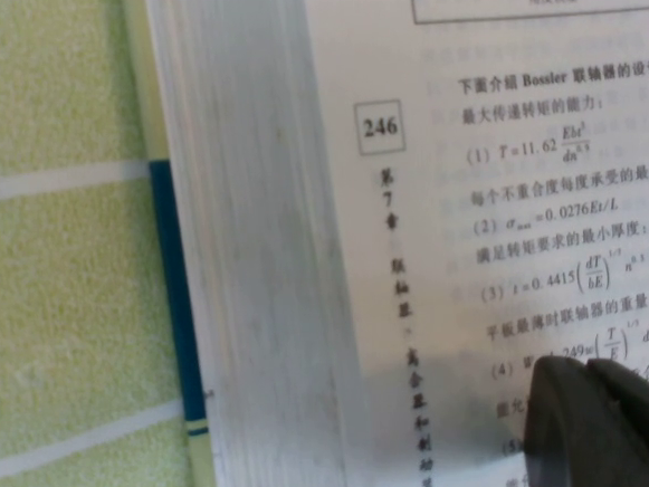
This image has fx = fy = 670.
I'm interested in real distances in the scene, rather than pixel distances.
The spot at pixel (x=631, y=475) and the spot at pixel (x=441, y=473) are 5.2 cm apart.
In this image, the depth of the spot at pixel (x=441, y=473) is roughly 12.5 cm.
In this photo, of the spot at pixel (x=631, y=475) and the spot at pixel (x=496, y=399), the one closer to the camera is the spot at pixel (x=631, y=475).
The spot at pixel (x=519, y=327) lies at roughly 13.0 cm from the camera.
In camera coordinates, the spot at pixel (x=440, y=412) has a depth of 12.5 cm.
As the crow flies, the spot at pixel (x=519, y=327) to the spot at pixel (x=496, y=399) is 1.4 cm.
